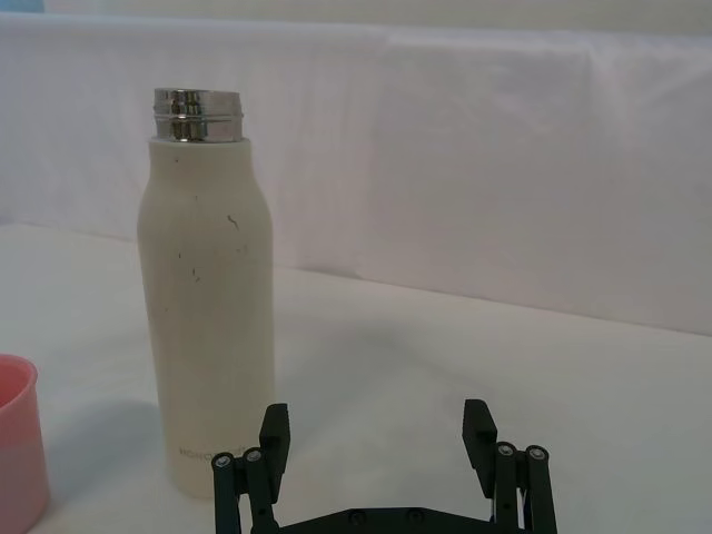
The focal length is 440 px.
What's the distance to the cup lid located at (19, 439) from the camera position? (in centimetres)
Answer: Roughly 21.5 cm.
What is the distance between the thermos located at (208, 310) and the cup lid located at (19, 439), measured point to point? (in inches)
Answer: Roughly 4.5 in.
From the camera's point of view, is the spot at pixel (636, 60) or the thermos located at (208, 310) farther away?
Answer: The spot at pixel (636, 60) is further.
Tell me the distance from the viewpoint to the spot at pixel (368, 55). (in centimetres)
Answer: It's 47.4 cm away.
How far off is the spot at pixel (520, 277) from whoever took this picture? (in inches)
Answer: Looks like 20.6 in.
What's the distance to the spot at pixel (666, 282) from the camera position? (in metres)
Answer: About 0.483 m from the camera.
